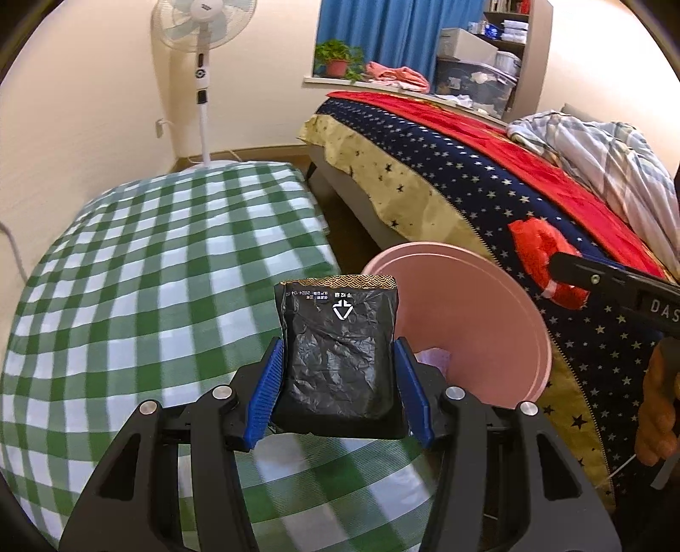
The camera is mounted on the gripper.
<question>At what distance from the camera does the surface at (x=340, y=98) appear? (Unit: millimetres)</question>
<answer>I'd say 768 millimetres.</answer>
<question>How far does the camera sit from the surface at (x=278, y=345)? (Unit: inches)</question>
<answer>Its depth is about 4.3 inches.</answer>
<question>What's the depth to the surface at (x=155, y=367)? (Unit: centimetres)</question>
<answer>Around 16.7 centimetres.</answer>
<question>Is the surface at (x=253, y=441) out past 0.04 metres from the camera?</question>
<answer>yes</answer>
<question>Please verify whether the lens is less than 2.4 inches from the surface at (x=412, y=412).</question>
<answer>no</answer>
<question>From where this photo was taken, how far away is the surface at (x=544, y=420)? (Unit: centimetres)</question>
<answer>Roughly 5.2 centimetres.</answer>
